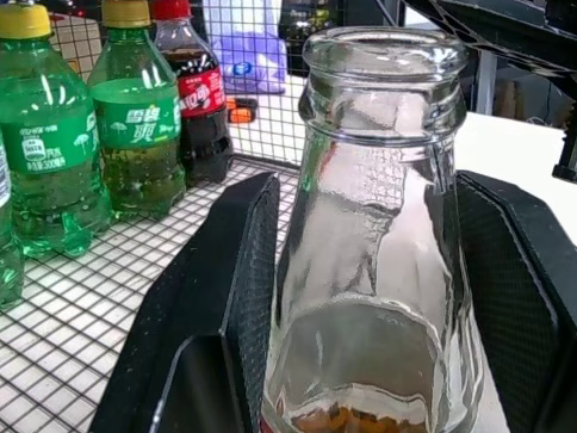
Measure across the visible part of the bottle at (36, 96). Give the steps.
Physical size ≈ 16.0 cm
Endpoints: (15, 4), (74, 256)
Apparent size = √((74 − 15)² + (256 − 4)²) = 259 px
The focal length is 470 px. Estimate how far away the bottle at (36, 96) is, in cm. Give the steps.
Distance from the camera = focal length × physical size ÷ apparent size = 470 × 16.0 ÷ 259 = 29.0 cm
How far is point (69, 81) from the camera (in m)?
0.284
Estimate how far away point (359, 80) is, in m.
0.086
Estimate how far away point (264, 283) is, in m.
0.094
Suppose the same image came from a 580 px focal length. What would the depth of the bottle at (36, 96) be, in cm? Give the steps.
Distance from the camera = focal length × physical size ÷ apparent size = 580 × 16.0 ÷ 259 = 35.8 cm
